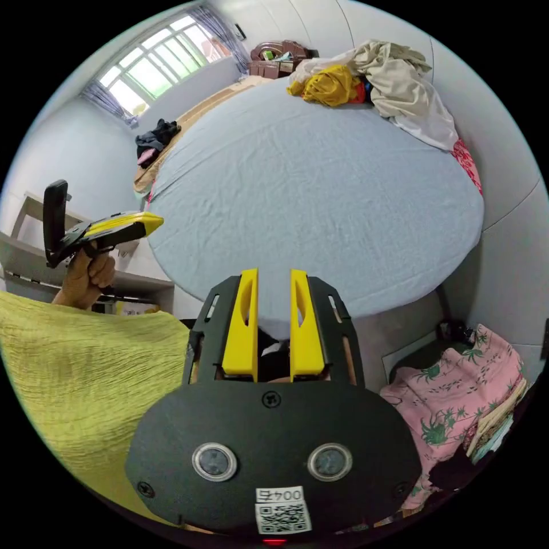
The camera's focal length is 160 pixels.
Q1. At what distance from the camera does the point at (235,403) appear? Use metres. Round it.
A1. ~0.04 m

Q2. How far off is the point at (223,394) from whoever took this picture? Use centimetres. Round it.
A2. ~5 cm

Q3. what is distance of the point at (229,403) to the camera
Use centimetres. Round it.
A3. ~4 cm

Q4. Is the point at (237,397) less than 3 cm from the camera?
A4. no

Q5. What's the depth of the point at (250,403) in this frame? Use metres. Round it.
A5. ~0.04 m

